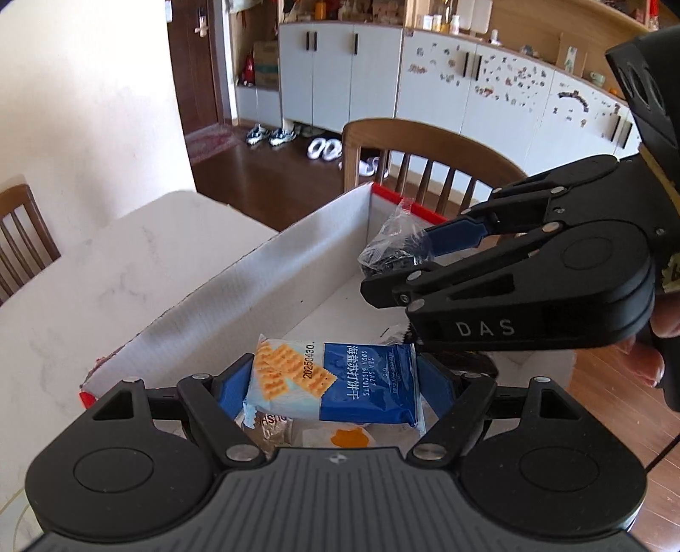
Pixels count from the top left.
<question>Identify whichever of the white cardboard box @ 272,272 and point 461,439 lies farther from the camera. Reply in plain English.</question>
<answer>The white cardboard box @ 272,272, it's more distant.</answer>
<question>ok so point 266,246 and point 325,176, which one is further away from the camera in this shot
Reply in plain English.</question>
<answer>That's point 325,176.</answer>
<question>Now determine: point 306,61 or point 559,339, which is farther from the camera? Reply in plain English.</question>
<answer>Point 306,61, I'd say.</answer>
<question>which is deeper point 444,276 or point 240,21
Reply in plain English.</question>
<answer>Point 240,21.</answer>
